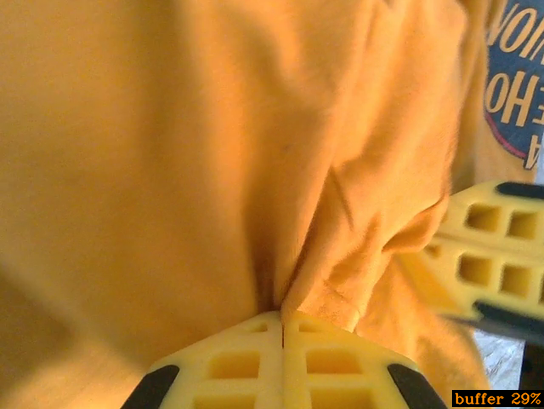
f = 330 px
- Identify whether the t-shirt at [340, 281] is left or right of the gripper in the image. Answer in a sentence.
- I'd say right.
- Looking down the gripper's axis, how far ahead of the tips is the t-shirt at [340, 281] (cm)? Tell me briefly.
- Still 2.0 cm.
